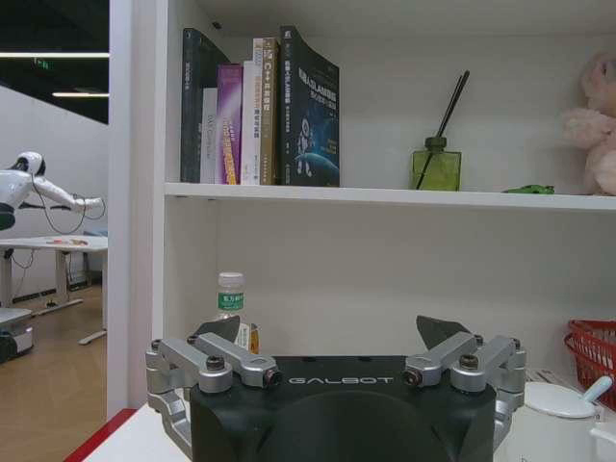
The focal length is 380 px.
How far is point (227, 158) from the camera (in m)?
0.635
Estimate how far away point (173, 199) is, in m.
0.614
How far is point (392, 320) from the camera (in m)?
0.790
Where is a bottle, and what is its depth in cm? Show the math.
Pixel: (441, 173)
Edge pixels: (412, 163), (460, 163)
Apparent size = 460 − 412 = 48 px
Actual size ≈ 9.0 cm
Distance from the camera = focal length × actual size ÷ apparent size = 380 × 9.0 ÷ 48 = 71.2 cm
